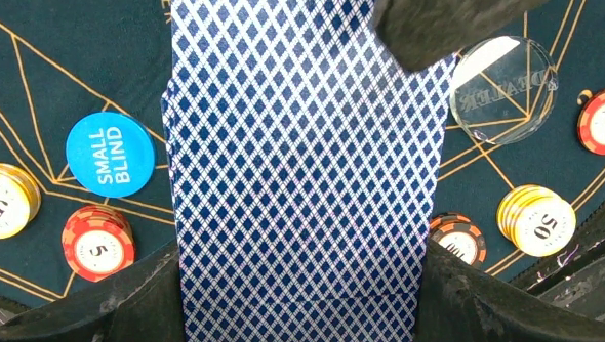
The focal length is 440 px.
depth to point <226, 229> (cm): 10.7
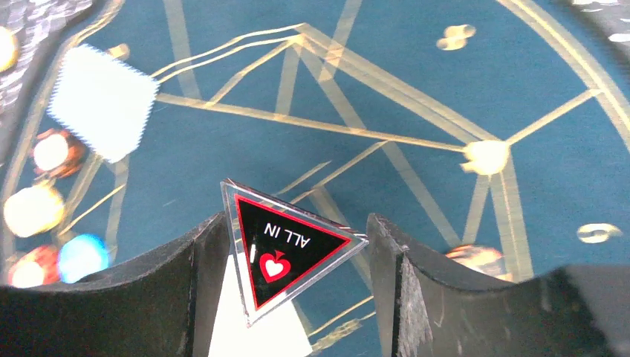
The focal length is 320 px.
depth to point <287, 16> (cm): 23.2
